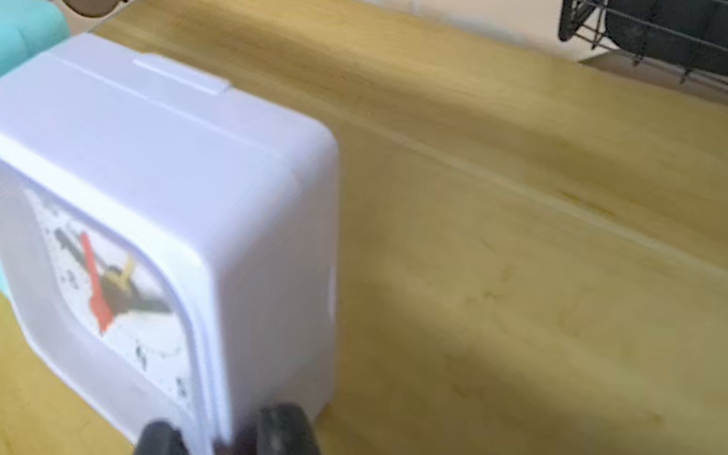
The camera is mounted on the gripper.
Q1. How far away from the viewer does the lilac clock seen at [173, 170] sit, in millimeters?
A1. Depth: 84mm.

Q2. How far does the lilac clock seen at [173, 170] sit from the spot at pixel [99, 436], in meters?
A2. Looks like 0.067m.

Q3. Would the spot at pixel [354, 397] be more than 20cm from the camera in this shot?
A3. No.

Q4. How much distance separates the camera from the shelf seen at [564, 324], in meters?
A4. Maybe 0.145m.

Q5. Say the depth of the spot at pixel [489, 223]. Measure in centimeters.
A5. That's 16.2cm.

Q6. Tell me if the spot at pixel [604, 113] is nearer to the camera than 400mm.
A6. Yes.

